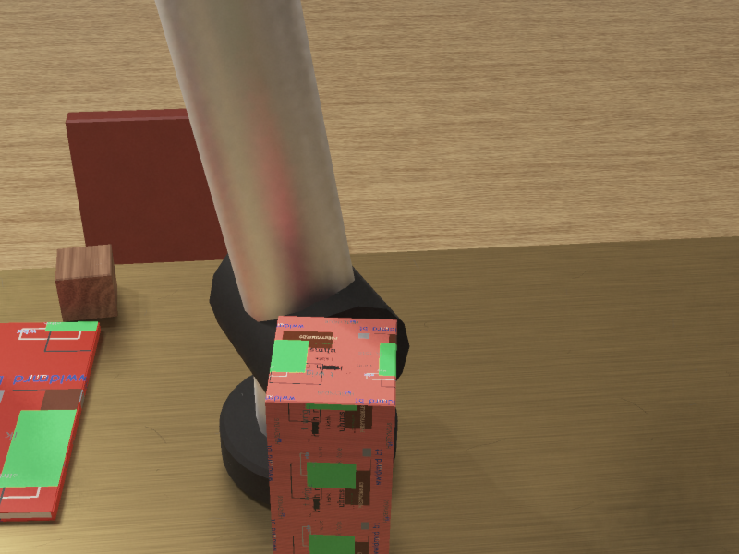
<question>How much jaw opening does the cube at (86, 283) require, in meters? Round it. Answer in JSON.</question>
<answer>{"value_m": 0.05}</answer>
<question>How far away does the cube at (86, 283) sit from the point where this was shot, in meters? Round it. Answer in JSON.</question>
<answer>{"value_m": 0.92}</answer>
